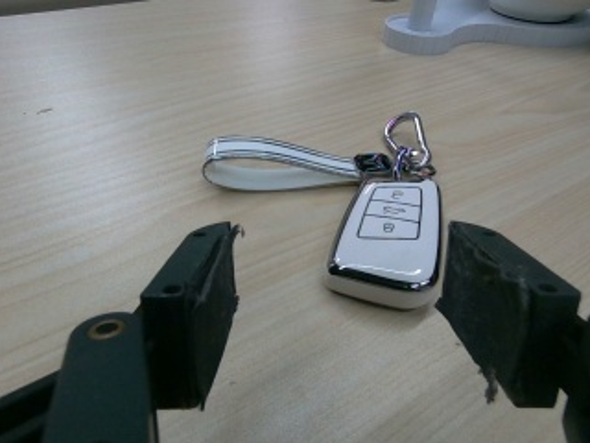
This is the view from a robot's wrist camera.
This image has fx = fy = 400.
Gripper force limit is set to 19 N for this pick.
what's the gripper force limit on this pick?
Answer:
The gripper force limit is 19 N.
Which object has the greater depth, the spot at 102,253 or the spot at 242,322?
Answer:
The more distant is the spot at 102,253.
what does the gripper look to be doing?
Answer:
lining up to grasp an item on the table
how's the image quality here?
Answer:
a bit soft and grainy, but usable
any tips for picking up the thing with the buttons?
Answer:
Grip it gently by the sides so the buttons don't get pressed and the shiny trim doesn't get scratched.
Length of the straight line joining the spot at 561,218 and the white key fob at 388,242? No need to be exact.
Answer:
Looks like 0.10 metres.
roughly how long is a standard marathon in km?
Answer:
about 42 km
